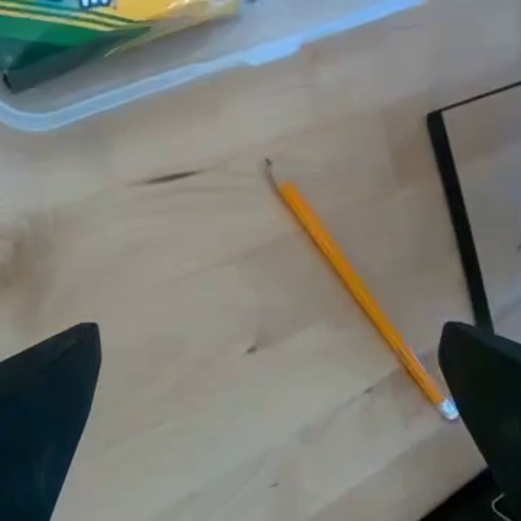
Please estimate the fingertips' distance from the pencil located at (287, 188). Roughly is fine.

13 centimeters in a straight line.

